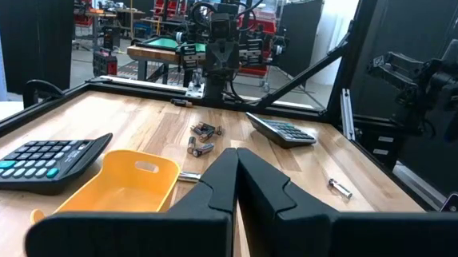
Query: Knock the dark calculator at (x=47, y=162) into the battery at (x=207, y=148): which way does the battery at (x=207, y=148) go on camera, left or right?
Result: Right
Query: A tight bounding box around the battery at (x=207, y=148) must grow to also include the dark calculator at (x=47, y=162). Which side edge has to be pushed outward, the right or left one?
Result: Left
